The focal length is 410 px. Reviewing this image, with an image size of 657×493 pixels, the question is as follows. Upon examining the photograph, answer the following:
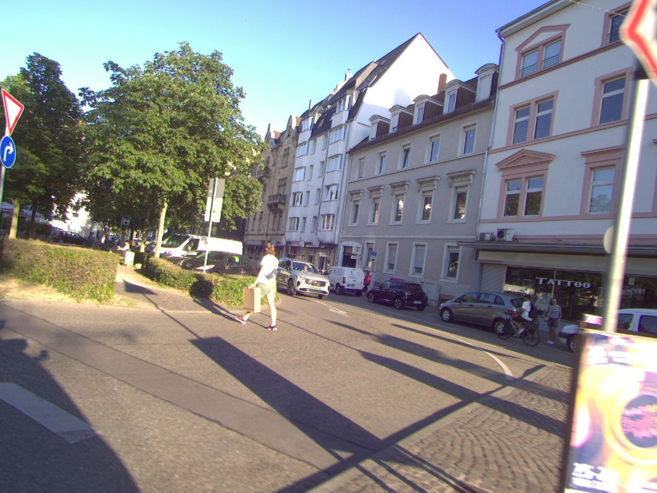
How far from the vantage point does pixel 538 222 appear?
20460 millimetres

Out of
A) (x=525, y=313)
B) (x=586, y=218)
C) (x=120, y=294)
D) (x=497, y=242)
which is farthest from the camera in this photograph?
(x=497, y=242)

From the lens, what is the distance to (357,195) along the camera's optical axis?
3538 cm

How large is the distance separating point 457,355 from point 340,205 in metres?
28.9

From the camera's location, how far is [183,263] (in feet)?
52.5

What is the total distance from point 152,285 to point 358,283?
16.4 metres

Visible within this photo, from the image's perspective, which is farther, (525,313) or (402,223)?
(402,223)

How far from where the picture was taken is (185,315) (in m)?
8.46

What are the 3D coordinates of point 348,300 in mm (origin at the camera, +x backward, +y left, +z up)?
(-23675, -1161, -3020)

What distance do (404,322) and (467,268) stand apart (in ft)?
33.7

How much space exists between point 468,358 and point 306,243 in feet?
106

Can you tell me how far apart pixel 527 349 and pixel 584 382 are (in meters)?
5.05

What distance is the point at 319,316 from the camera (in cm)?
1218

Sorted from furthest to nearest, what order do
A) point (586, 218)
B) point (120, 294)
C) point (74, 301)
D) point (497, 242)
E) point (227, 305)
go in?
point (497, 242), point (586, 218), point (227, 305), point (120, 294), point (74, 301)

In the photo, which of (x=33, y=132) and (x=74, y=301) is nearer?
(x=74, y=301)

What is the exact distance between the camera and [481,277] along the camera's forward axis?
22987mm

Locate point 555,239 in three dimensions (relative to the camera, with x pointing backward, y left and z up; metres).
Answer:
(-19.54, -10.59, 0.30)

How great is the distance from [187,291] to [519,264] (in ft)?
54.1

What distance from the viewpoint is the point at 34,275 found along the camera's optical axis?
8.58m

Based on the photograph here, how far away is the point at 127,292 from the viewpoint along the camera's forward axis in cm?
993

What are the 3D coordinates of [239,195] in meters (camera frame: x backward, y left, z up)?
(-18.77, 4.16, 2.27)

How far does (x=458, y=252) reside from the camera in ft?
81.6

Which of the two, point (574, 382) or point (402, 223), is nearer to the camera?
point (574, 382)
